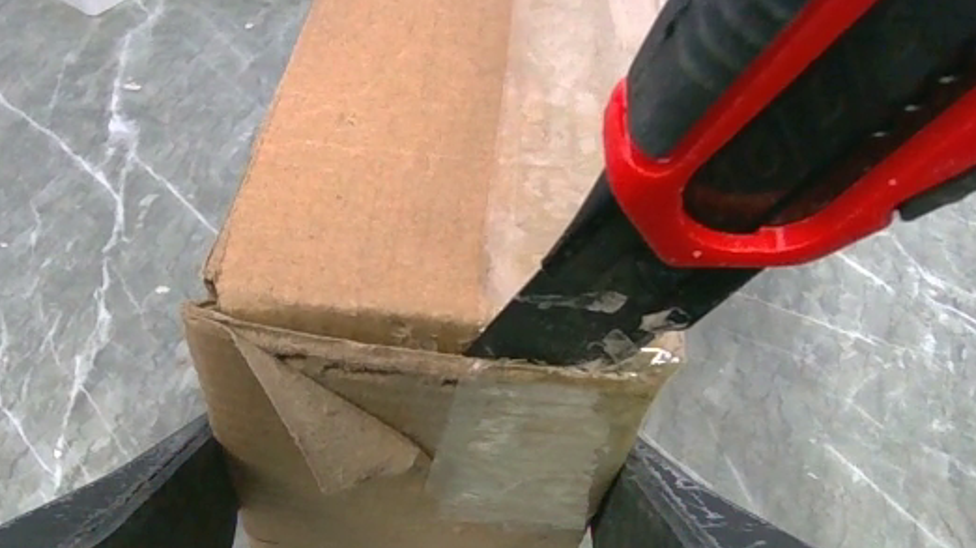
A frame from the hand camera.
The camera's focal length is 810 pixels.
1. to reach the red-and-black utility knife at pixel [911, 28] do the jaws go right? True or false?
true
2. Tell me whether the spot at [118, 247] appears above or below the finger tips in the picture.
above
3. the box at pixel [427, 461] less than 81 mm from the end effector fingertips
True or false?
true
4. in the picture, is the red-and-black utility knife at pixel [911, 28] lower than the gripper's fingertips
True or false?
false
